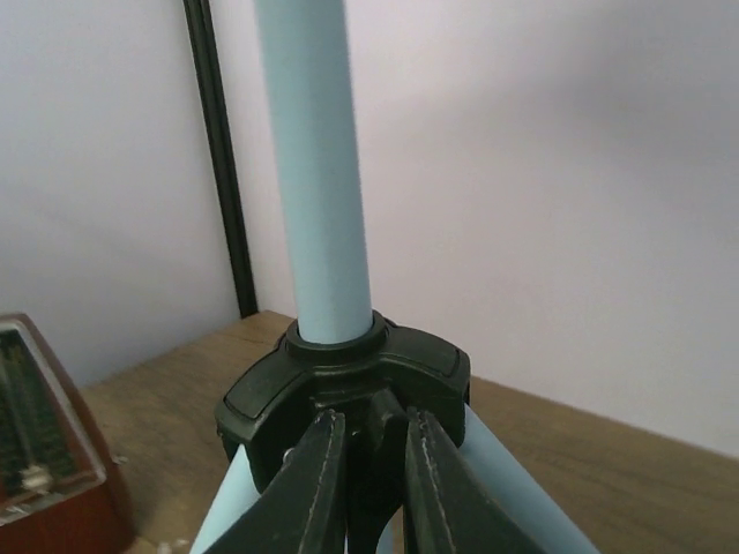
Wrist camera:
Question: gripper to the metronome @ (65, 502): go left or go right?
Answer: left

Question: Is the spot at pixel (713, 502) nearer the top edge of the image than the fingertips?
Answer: no

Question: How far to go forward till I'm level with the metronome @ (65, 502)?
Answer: 0.157 m

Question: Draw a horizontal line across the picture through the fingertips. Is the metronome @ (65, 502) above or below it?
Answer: below

